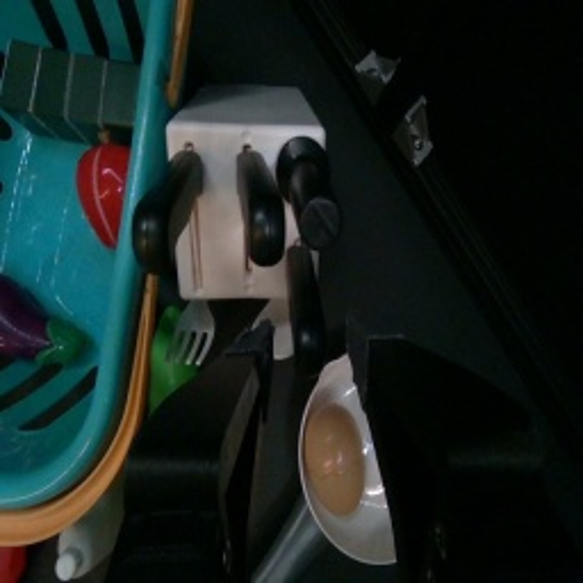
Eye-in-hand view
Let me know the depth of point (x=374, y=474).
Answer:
about 27.8 cm
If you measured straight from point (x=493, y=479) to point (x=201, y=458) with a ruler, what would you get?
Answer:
about 5.8 cm
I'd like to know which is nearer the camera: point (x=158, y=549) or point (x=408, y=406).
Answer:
point (x=158, y=549)
